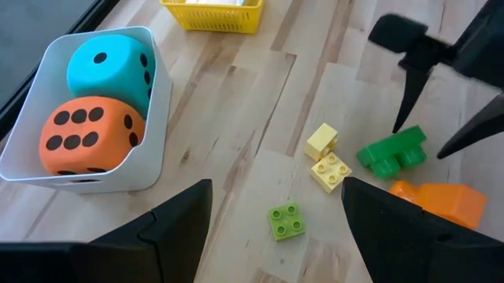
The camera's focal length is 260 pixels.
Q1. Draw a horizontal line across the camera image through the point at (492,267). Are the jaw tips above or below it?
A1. Above.

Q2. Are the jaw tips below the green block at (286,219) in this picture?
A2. No.

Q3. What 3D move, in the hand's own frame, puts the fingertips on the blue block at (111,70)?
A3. 6.7 inches to the left; 1.4 inches up; 7.8 inches forward.

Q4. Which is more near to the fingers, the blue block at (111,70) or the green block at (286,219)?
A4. The green block.

